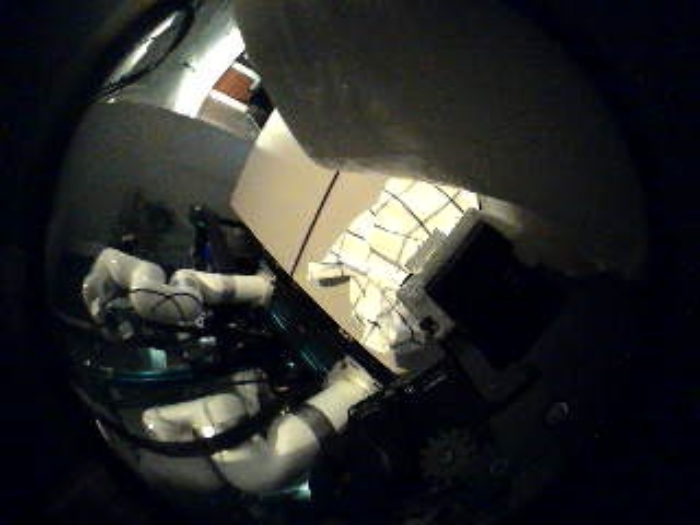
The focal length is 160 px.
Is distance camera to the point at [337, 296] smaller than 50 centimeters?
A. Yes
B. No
A

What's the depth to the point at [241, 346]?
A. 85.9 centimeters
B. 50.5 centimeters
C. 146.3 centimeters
B

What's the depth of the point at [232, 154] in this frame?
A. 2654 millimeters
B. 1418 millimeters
B

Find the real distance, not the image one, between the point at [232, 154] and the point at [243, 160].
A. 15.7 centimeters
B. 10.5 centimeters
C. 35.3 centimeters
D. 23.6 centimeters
A

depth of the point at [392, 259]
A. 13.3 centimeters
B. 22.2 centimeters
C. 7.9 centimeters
B

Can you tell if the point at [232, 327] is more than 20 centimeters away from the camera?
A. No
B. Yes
B

